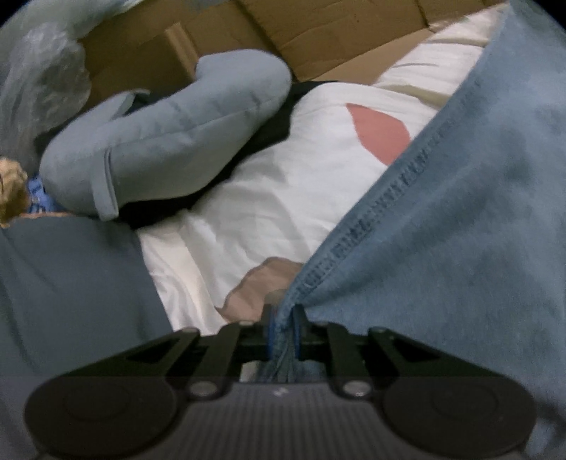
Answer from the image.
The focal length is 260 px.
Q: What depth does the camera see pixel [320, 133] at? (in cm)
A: Approx. 19.2 cm.
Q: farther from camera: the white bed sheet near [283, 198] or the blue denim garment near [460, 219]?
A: The white bed sheet.
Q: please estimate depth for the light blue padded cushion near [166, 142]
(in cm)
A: Approx. 16.3 cm.
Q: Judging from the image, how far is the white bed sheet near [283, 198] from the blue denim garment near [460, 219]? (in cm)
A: Approx. 12.4 cm.
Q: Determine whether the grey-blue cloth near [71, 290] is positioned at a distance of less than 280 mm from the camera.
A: Yes.
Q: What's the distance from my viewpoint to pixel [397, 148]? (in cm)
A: Approx. 18.1 cm.
